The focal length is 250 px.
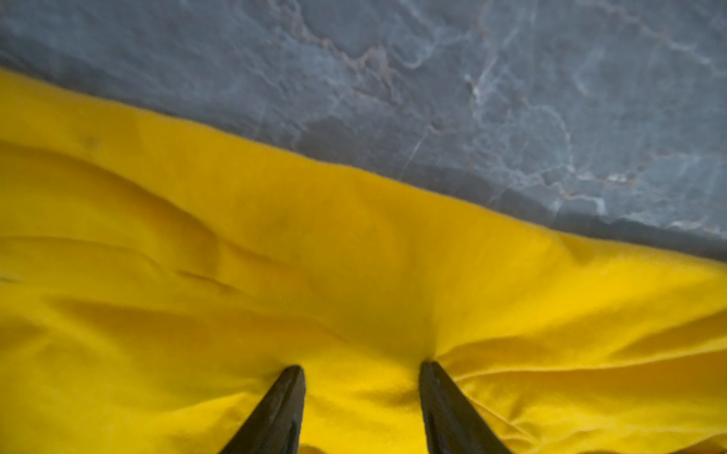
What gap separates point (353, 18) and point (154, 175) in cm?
5.8

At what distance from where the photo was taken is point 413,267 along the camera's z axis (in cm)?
7.7

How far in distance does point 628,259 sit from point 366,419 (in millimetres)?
105

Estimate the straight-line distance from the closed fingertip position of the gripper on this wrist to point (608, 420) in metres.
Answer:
0.103

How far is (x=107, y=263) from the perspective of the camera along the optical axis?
0.228ft

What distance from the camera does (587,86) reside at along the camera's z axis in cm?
6.0

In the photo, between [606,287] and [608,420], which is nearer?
[606,287]

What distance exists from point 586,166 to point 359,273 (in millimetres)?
68

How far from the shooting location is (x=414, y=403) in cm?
9.9

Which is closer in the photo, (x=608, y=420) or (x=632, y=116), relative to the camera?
(x=632, y=116)

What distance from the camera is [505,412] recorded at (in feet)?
0.327

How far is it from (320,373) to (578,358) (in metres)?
0.092

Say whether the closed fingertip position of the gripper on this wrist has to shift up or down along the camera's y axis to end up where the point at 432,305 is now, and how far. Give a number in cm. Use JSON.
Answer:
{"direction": "up", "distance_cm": 2.7}

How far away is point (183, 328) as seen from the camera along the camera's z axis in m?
0.079

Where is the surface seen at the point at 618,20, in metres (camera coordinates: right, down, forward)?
(0.056, -0.043, 0.056)

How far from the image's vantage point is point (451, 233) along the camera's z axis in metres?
0.074

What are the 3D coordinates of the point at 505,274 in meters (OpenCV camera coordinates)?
(0.044, 0.013, 0.078)

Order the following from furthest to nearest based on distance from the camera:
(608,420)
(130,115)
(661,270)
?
(608,420), (661,270), (130,115)

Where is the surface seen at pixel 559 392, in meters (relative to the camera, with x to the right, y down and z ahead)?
(0.076, 0.059, 0.097)

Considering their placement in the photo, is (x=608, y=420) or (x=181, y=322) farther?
(x=608, y=420)

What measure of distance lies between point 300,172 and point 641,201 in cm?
9.9

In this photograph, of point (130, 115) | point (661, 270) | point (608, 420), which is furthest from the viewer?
point (608, 420)

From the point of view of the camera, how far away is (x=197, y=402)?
88 millimetres

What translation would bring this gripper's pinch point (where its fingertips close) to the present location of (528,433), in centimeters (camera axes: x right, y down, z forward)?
(7.0, 3.0, 1.1)

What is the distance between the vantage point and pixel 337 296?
7.9 centimetres

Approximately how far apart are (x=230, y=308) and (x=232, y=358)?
0.056 ft

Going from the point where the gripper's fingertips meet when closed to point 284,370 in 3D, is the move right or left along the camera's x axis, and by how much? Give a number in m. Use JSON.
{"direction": "left", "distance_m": 0.027}
